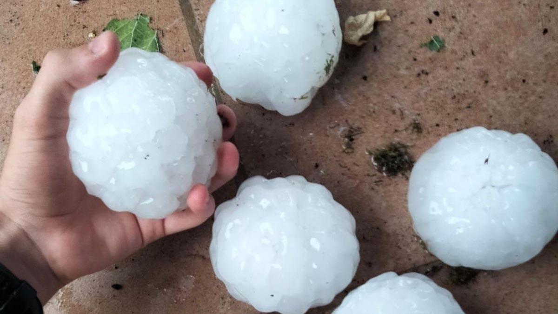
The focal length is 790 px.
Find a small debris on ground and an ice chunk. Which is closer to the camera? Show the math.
Small debris on ground: at (362, 25), depth: about 51.6 cm
Ice chunk: at (144, 135), depth: about 43.0 cm
Compare the depths: 43.0 < 51.6
Closer: ice chunk
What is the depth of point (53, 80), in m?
0.45
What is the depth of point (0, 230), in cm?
46.4
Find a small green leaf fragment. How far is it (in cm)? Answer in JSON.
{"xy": [135, 33], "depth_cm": 53.5}
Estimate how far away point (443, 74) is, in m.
0.52
